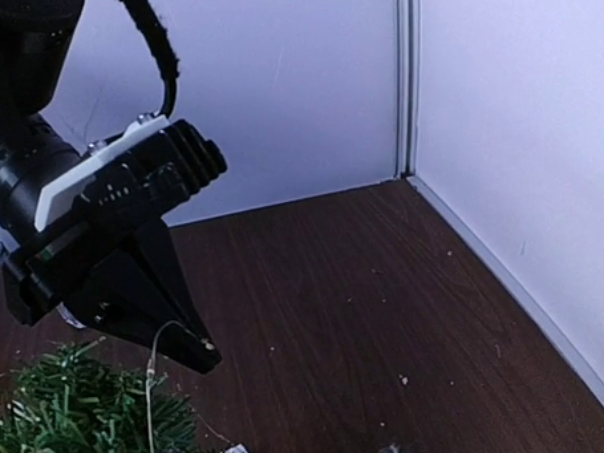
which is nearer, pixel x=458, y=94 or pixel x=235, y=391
pixel x=235, y=391
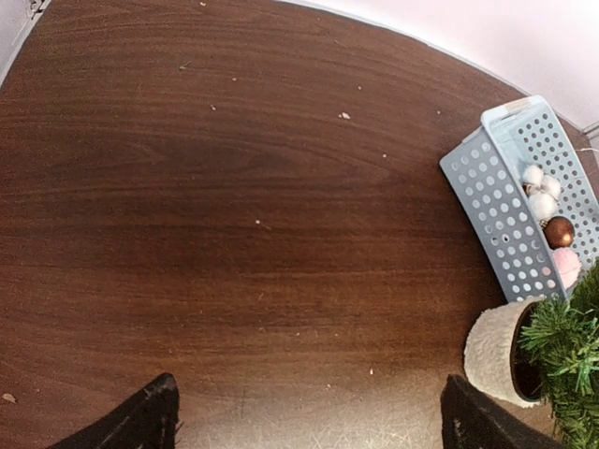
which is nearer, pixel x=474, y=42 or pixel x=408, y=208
pixel x=408, y=208
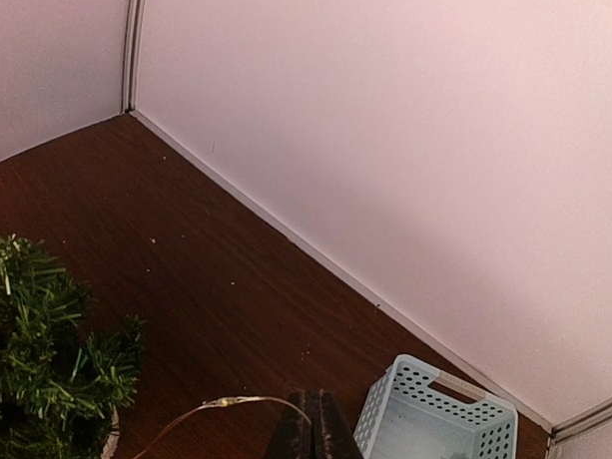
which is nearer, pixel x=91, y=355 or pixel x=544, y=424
pixel x=91, y=355
